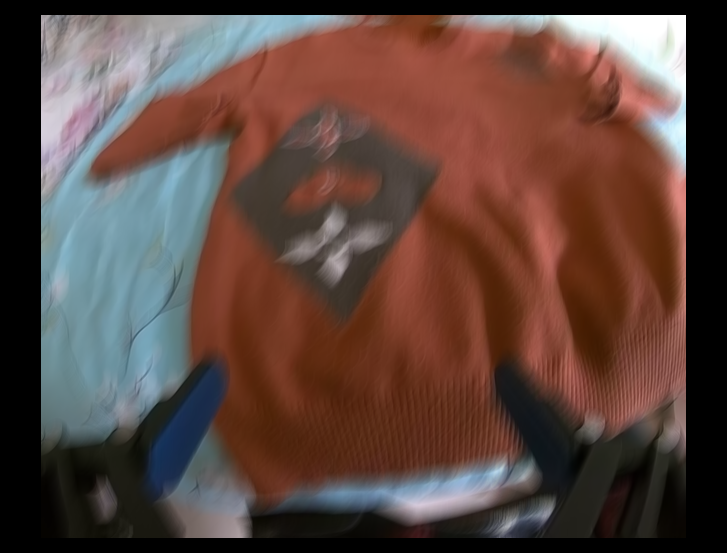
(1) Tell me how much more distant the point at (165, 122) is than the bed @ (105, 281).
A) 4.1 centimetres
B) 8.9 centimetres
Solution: B
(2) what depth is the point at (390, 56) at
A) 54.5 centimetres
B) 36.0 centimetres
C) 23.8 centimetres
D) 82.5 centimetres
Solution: B
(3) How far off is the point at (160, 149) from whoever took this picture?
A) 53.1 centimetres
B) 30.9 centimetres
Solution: B
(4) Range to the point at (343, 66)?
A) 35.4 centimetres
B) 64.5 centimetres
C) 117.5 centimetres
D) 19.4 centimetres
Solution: A
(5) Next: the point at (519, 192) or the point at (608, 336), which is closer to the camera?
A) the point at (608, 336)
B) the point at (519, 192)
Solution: A
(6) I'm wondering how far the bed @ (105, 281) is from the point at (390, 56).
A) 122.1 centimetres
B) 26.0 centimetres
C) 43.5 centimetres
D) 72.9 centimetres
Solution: C
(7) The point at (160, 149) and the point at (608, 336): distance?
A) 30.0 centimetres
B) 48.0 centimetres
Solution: B
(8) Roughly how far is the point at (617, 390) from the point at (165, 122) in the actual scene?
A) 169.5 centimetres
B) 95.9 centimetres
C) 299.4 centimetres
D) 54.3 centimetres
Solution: D
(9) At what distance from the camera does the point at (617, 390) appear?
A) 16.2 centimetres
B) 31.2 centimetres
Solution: A
